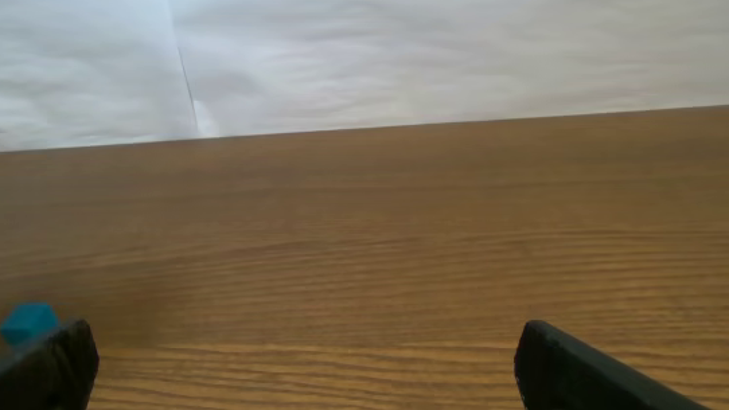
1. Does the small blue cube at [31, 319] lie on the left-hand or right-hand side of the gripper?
left
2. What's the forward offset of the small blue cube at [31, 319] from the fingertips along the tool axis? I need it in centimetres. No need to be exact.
roughly 18 centimetres
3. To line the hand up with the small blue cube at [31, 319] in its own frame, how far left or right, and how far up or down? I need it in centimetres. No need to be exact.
left 21 centimetres and down 16 centimetres
